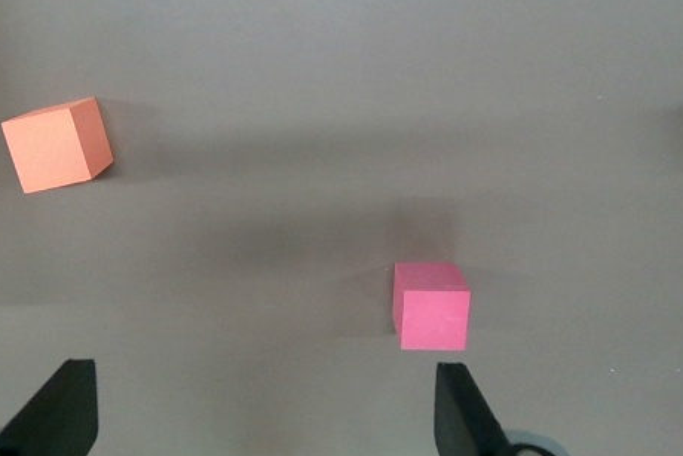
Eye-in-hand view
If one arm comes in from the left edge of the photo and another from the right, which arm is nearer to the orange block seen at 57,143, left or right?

Left.

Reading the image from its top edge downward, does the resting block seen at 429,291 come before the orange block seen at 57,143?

No.

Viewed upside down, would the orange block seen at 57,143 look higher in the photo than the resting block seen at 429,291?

No.

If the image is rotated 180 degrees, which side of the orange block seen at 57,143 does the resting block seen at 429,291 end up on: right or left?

Left.

